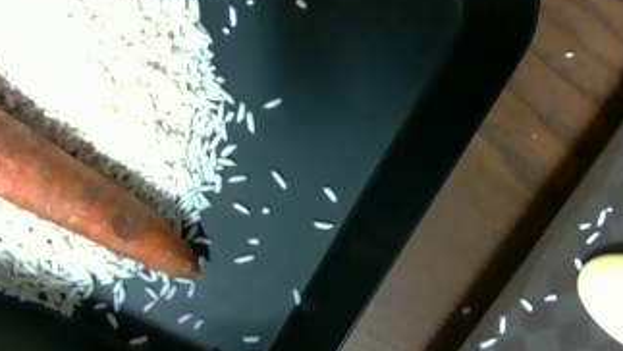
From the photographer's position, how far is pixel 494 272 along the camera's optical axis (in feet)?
0.752

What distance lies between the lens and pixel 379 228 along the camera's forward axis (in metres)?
0.205

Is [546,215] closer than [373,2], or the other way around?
[373,2]

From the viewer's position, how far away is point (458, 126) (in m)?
0.189

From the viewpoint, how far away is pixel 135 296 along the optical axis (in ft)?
0.727

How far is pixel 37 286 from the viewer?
21.9 cm

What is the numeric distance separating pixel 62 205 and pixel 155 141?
0.117 ft

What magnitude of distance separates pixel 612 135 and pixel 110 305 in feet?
0.616

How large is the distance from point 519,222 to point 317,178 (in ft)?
0.250

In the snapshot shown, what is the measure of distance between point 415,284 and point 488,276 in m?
0.028

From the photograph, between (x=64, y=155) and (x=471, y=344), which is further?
(x=471, y=344)

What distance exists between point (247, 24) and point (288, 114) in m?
0.031

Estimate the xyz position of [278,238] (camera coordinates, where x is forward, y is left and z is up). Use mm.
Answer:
(220, 11, -22)

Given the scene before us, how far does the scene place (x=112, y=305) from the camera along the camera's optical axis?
0.728 feet

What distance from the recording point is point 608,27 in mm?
211

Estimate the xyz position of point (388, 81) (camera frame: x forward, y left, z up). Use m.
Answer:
(0.210, -0.026, 0.030)

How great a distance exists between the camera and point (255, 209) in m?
0.217

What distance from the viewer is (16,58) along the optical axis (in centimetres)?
20.2

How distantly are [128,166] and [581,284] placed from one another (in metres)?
0.168

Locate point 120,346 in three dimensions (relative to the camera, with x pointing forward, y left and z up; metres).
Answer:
(0.225, 0.069, -0.062)

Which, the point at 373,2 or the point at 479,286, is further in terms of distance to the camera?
the point at 479,286
